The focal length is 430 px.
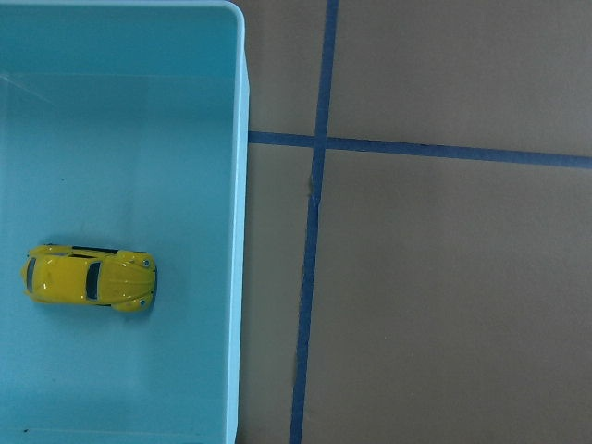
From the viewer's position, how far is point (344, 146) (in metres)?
0.371

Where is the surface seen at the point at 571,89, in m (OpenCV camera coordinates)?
(0.238, -0.114, 0.370)

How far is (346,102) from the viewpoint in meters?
0.372

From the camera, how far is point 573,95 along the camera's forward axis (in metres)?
0.370

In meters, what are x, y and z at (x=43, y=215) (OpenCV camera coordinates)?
(-0.219, -0.004, 0.369)

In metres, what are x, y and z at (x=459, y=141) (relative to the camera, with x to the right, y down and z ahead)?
(0.140, -0.068, 0.369)

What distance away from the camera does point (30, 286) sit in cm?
33.3

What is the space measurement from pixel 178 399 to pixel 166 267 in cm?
11.1

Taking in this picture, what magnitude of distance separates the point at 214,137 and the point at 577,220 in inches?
12.61

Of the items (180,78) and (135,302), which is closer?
(135,302)

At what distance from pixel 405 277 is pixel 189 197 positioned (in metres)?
0.198

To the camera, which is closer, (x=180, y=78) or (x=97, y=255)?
(x=97, y=255)

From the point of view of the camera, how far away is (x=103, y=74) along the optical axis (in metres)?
0.373

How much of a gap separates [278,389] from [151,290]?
0.136m

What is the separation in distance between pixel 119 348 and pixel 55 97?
225mm

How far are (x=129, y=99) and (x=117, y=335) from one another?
20.4 cm

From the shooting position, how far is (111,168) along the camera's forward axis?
0.370 metres

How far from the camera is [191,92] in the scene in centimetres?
37.2

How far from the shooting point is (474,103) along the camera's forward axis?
1.215 feet

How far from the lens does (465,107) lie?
0.370m
